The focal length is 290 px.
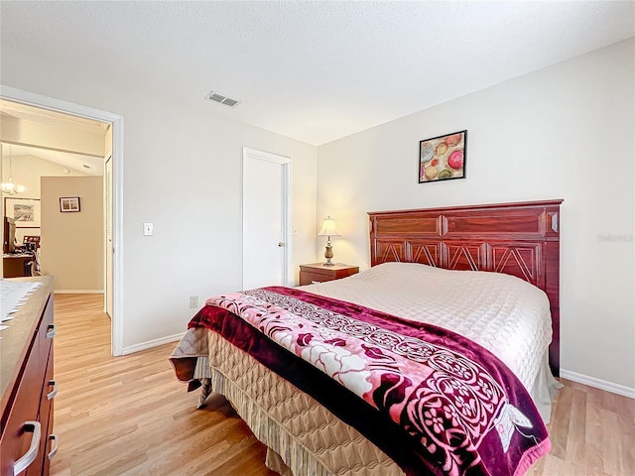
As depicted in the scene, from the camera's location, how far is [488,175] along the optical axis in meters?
2.48

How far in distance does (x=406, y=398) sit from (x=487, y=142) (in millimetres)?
2459

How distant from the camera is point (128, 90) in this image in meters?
2.50

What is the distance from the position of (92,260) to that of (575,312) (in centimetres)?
655

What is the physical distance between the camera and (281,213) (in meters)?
3.77

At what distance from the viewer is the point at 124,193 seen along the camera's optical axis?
248 cm

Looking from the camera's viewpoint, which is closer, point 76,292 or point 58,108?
point 58,108

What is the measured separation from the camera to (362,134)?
3461mm

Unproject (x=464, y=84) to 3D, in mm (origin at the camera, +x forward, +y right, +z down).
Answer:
(2436, 1259, -1309)

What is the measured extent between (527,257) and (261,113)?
2.77 m

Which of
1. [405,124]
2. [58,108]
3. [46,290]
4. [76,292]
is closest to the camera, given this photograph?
[46,290]

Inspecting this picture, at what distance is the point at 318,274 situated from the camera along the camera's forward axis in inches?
132

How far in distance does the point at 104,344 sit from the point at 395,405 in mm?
2996

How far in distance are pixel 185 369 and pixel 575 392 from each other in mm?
2572

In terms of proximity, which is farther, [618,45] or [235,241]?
[235,241]

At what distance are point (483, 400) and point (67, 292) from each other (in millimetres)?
6284

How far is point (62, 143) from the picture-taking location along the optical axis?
3.41 meters

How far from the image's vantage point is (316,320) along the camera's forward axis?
54.4 inches

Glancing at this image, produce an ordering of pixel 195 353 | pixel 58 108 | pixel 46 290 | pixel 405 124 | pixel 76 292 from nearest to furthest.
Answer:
pixel 46 290
pixel 195 353
pixel 58 108
pixel 405 124
pixel 76 292

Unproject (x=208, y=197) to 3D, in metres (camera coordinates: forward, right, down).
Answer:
(3.02, -1.15, -0.43)

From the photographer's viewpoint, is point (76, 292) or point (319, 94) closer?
point (319, 94)

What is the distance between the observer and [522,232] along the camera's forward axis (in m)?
2.20

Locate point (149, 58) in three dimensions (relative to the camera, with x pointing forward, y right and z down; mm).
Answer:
(2088, -1232, -1319)
